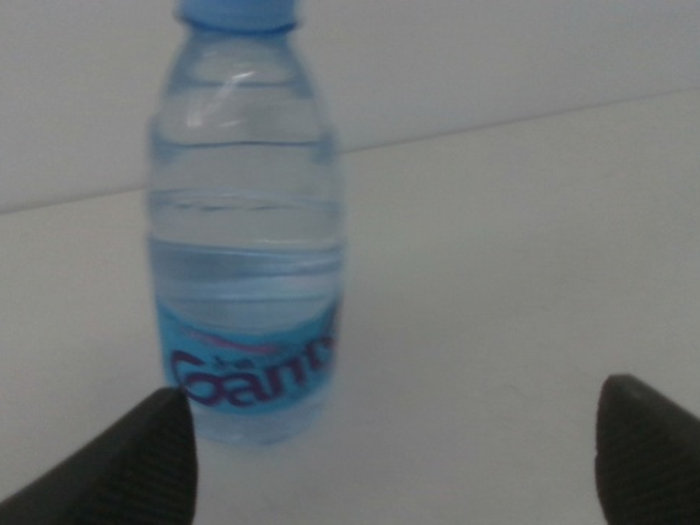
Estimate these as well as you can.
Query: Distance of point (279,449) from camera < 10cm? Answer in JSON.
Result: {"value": false}
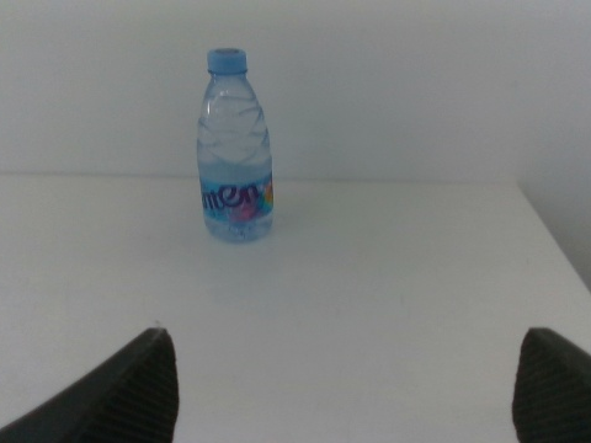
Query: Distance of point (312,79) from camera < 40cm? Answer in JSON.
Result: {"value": false}
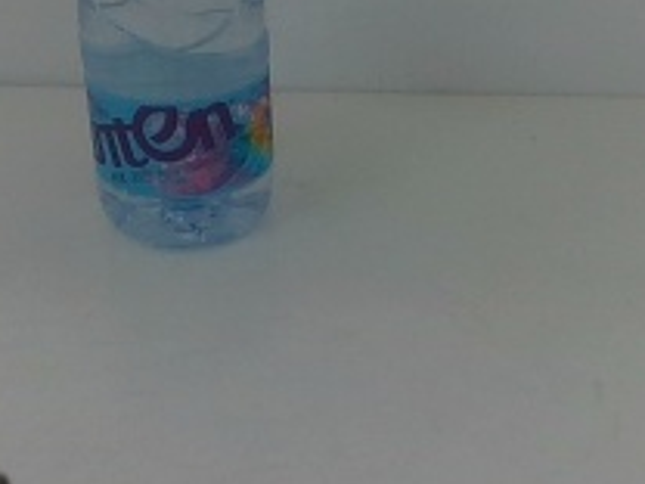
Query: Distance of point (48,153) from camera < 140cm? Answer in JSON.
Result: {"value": true}
